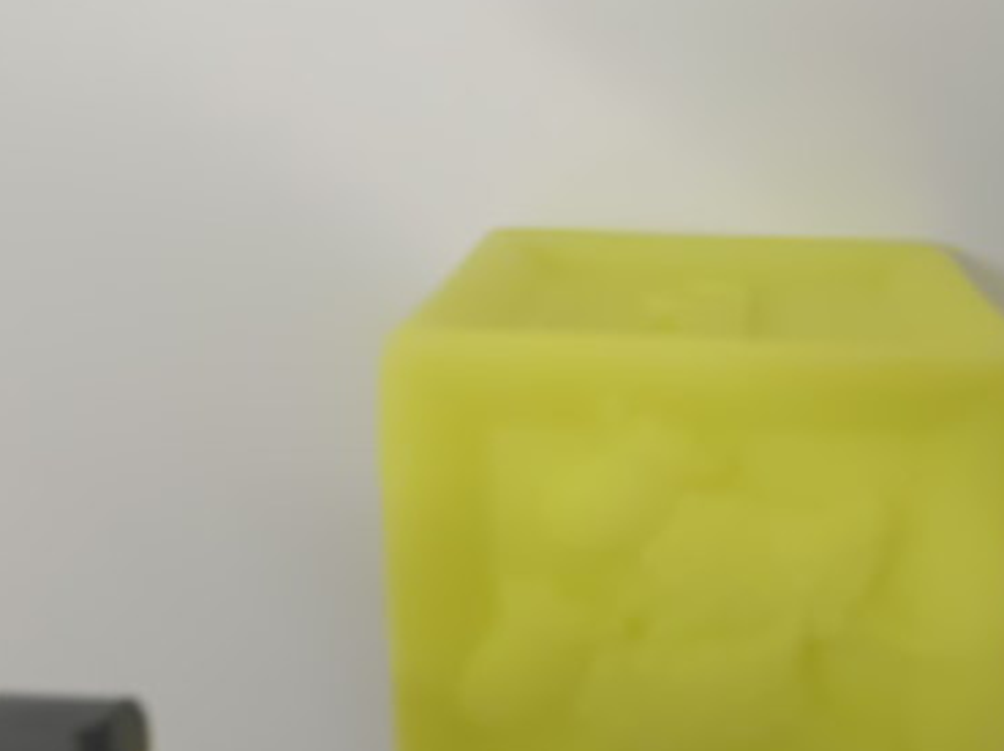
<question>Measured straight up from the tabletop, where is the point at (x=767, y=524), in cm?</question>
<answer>4.8 centimeters</answer>
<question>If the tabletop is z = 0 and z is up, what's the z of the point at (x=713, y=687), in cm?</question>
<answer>4.8 centimeters</answer>
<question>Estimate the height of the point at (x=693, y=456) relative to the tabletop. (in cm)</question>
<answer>4.8 centimeters</answer>
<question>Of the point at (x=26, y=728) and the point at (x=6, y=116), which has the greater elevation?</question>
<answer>The point at (x=26, y=728)</answer>
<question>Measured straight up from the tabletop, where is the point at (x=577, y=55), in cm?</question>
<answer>0.0 centimeters</answer>
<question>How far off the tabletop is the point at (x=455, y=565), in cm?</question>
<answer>4.8 centimeters</answer>
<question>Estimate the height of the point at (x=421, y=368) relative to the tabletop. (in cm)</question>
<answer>4.9 centimeters</answer>
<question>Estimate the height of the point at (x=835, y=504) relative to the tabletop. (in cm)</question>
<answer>4.7 centimeters</answer>
